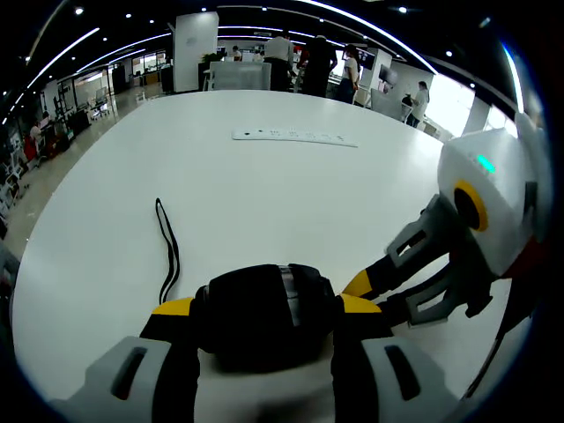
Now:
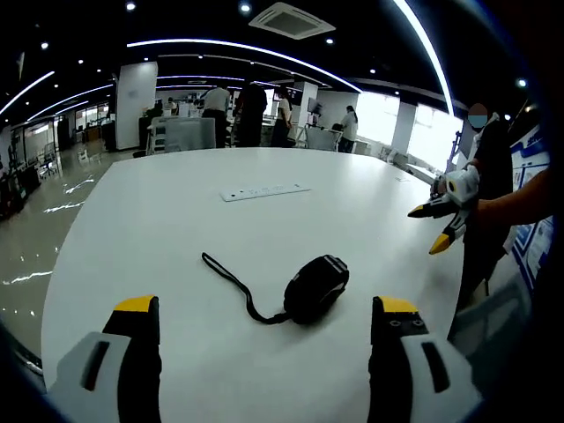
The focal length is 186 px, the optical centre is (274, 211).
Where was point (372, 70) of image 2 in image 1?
[448, 53]
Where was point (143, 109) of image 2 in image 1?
[202, 55]
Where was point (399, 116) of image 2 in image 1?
[472, 111]
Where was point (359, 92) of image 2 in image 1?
[433, 73]
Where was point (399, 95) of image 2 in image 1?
[474, 89]
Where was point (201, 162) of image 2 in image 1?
[234, 100]
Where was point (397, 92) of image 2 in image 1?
[472, 85]
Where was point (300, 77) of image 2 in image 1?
[373, 43]
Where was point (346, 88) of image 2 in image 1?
[421, 65]
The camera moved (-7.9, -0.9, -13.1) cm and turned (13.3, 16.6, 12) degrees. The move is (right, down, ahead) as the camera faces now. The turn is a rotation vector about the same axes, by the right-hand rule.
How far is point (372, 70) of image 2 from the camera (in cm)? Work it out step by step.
Match in image 1: (448, 53)
Lens distortion: too large to triangulate
Estimated depth: about 350.2 cm
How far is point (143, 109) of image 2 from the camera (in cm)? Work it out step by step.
Match in image 1: (202, 55)
Lens distortion: too large to triangulate
Estimated depth: about 339.5 cm
